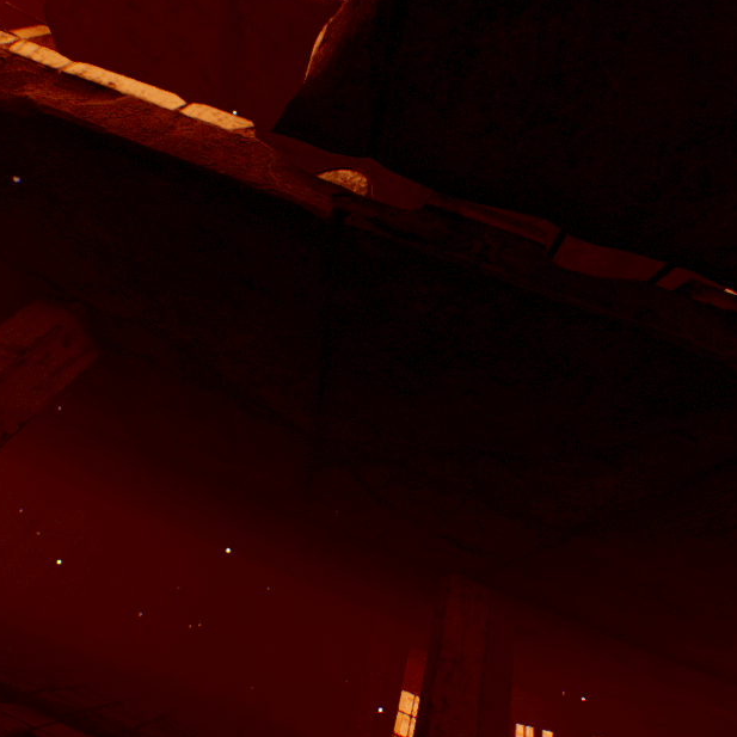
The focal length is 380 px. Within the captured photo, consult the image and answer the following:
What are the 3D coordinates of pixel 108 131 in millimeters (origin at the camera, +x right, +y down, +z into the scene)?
(-1035, -940, 1520)

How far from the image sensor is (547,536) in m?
3.64

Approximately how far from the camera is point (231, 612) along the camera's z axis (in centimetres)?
862

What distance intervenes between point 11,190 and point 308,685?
9.78 metres

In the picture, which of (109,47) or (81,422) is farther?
(81,422)

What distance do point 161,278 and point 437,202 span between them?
163 cm

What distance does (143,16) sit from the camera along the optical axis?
429 centimetres

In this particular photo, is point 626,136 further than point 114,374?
No

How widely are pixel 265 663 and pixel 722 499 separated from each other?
907 cm

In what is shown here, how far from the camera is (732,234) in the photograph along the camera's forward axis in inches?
55.7

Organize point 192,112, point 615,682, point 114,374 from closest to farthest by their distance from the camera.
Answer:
1. point 192,112
2. point 114,374
3. point 615,682

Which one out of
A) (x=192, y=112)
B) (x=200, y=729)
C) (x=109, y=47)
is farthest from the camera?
(x=200, y=729)

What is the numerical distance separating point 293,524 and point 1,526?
7.77 m

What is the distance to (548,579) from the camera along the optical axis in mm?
4408

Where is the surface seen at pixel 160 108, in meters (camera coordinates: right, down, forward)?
(-0.89, -1.11, 1.63)

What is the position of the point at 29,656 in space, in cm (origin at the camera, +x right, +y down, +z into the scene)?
(-491, 417, 558)

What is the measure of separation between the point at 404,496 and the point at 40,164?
367cm

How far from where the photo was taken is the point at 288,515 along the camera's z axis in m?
5.74

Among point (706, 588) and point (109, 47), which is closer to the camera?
point (706, 588)

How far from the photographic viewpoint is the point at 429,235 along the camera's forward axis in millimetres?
1497

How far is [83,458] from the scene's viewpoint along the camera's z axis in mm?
7127

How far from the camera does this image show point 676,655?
194 inches

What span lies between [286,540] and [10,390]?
5046 mm
